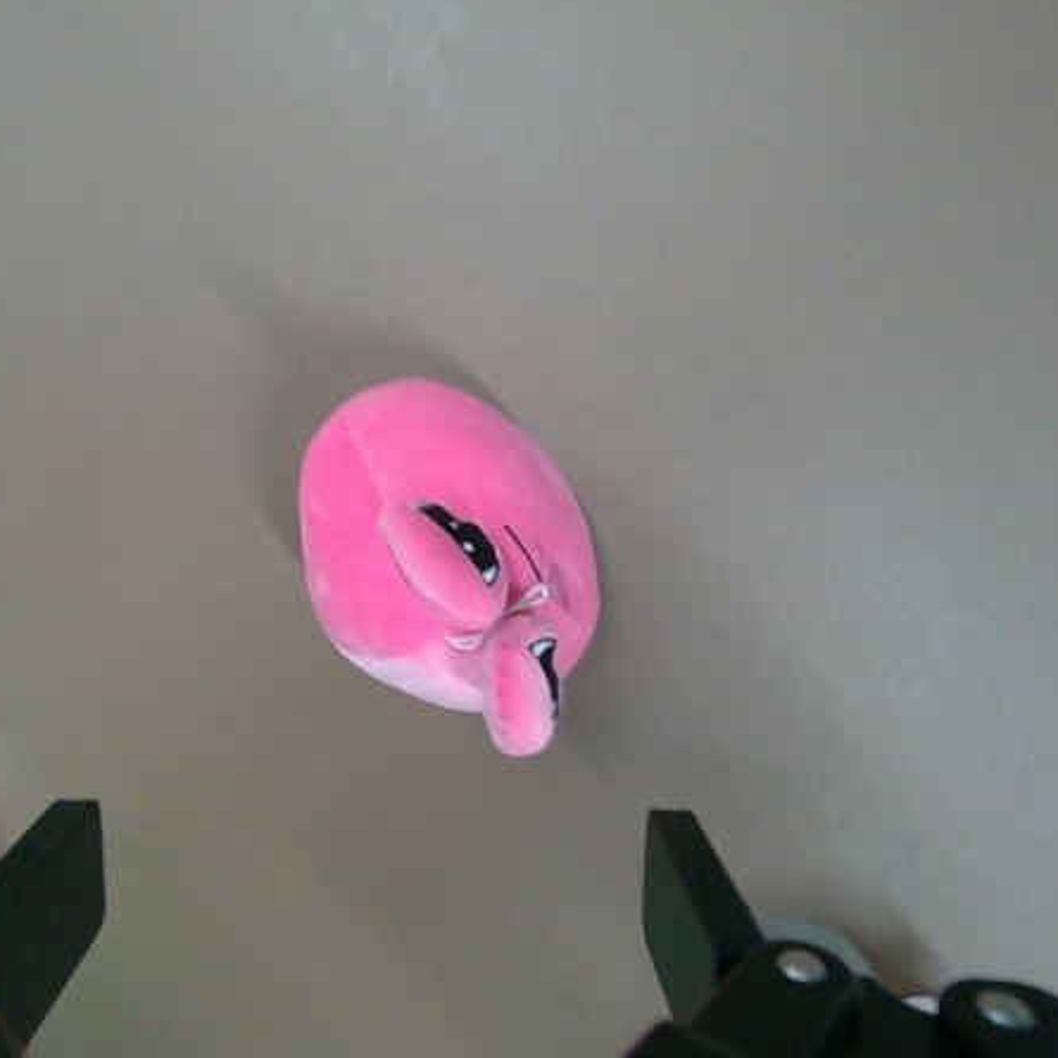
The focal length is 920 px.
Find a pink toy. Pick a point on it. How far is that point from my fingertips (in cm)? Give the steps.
Where the fingertips would meet: at (374, 864), depth ≈ 16.4 cm
Pink toy: at (450, 555), depth ≈ 37.4 cm
Ahead = object depth - fingertip depth = 37.4 - 16.4 = 21.0 cm
Right of the fingertips ≈ 1.8 cm
Down from the fingertips ≈ -4.7 cm
Straight-line distance = sqrt(ahead^2 + right^2 + down^2) = sqrt(21.0^2 + 1.8^2 + (-4.7)^2) = 21.6 cm
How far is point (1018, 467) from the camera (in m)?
0.512
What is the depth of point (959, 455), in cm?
51.4
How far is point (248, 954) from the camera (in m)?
0.658
